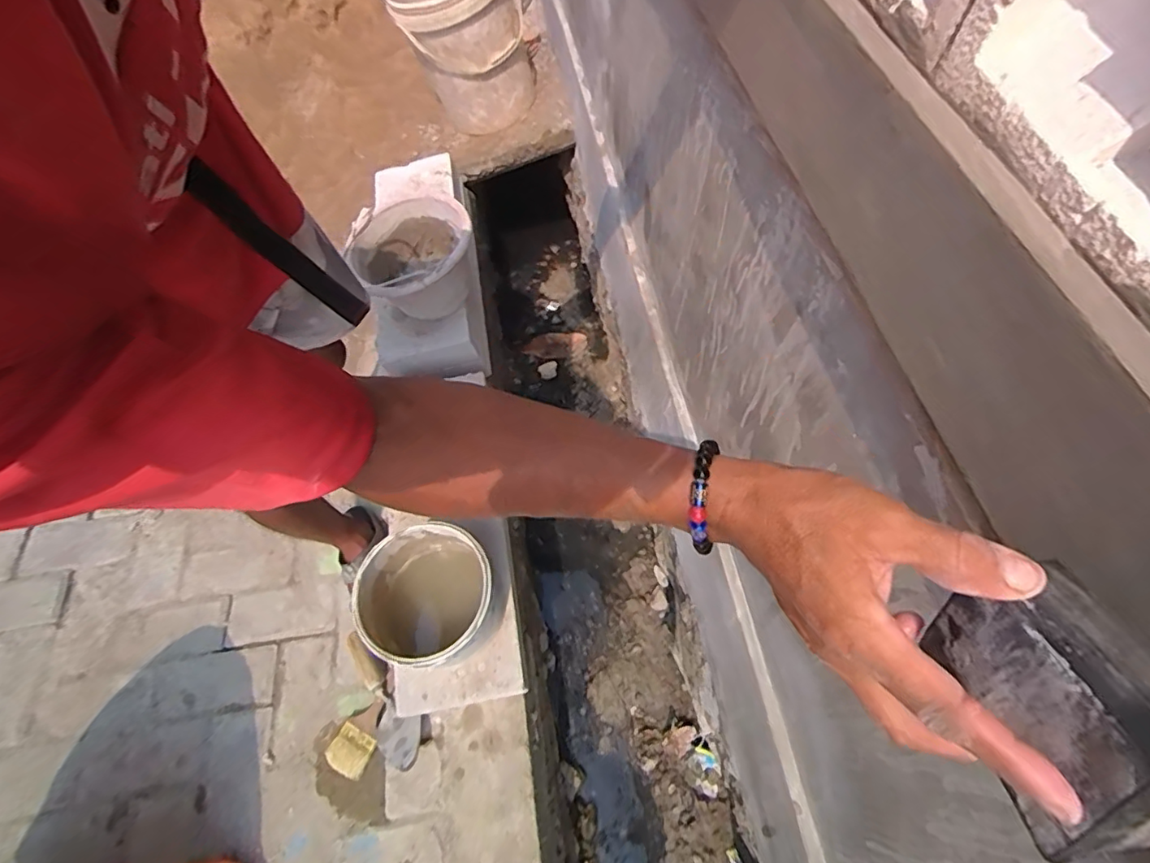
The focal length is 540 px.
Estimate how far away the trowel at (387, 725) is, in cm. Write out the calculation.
Edges: (355, 632), (398, 770)
Real span ≈ 25.0 cm
Apparent span = √((398 − 355)² + (770 − 632)²) = 145 px
Depth = focal length × real span / apparent span = 540 × 25.0 / 145 = 93.1 cm
